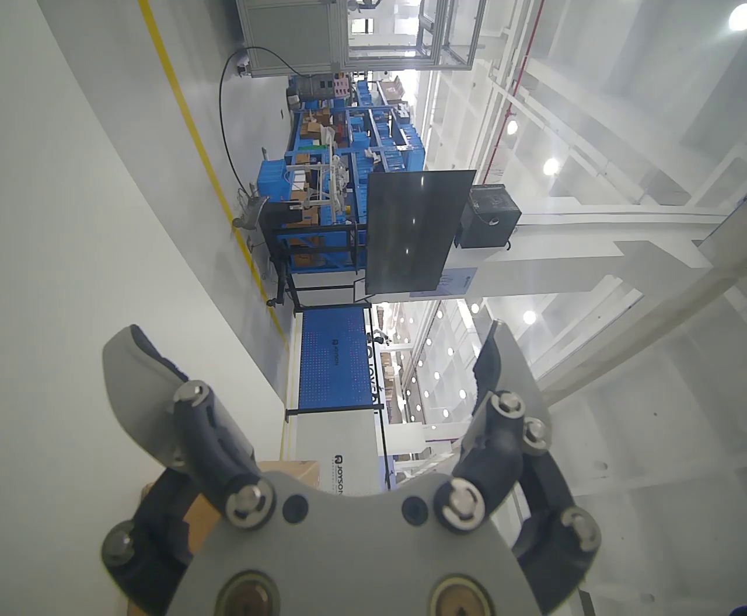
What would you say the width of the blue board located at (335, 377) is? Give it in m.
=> 0.86 m
